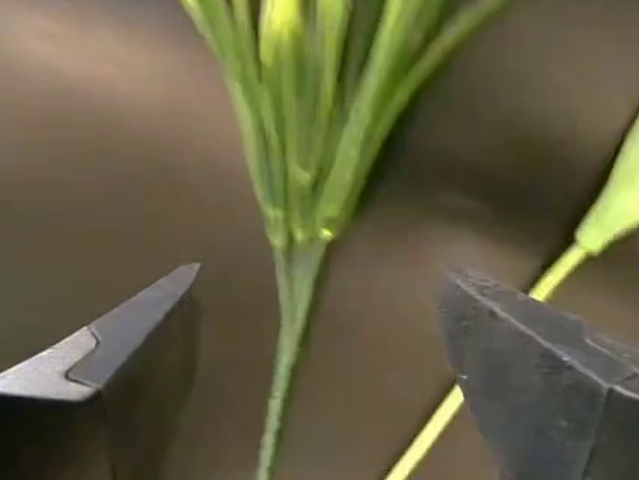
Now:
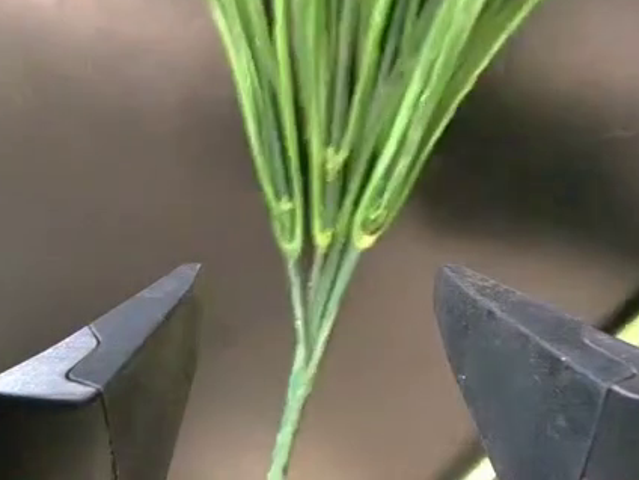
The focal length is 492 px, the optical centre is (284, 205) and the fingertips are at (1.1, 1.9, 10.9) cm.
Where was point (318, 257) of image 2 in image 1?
[297, 249]
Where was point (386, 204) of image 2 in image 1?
[339, 206]
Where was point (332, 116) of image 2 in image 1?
[307, 145]
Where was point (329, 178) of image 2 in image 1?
[304, 192]
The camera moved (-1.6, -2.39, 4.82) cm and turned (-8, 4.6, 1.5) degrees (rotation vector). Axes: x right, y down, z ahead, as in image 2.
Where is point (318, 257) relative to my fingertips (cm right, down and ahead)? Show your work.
Match in image 1: (297, 249)
Lens distortion: small
Without the rotation = (297, 249) rotated by (8, -4.6, -1.5) degrees = (258, 180)
Disparity in y = 180 - 257 = -77 px
Pixels from centre = 180 - 205 = -25 px
Depth = (focal length × move down - pixels from centre × move ahead) / disparity = (492 × (-2.39) - (-25) × 4.82) / (-77) = (-1175.88 - (-120.5)) / (-77) = -1055.38 / (-77) = 13.7 cm
Right of the camera = (x - centre x) × depth / focal length = (318 - 284) × 13.7 / 492 = 0.9 cm
Down from the camera = (y - centre y) × depth / focal length = (257 - 205) × 13.7 / 492 = 1.4 cm
Offset = (right, down, depth) - fingertips = (0.9, 1.4, 13.7) - (1.1, 1.9, 10.9) = (-0.2, -0.5, 2.8) cm
Between the fingers? no
